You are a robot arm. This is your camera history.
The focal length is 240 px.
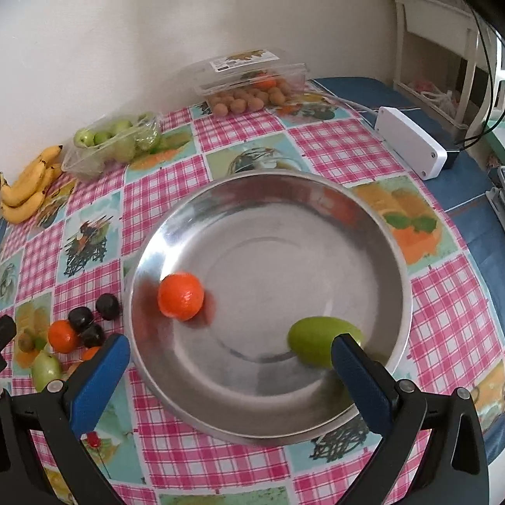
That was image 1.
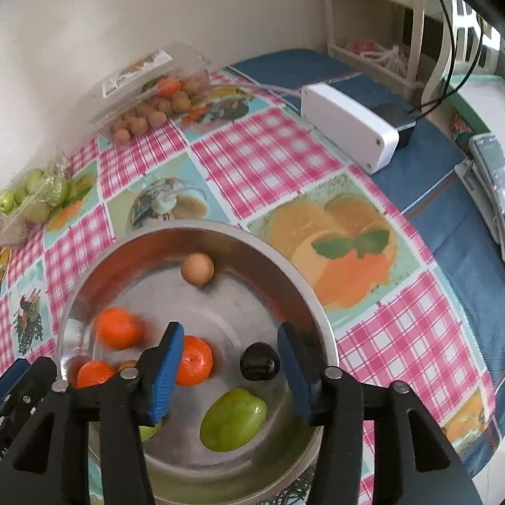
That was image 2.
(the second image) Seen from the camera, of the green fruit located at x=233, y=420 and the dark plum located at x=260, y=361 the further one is the dark plum.
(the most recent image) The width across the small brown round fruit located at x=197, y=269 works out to 27 millimetres.
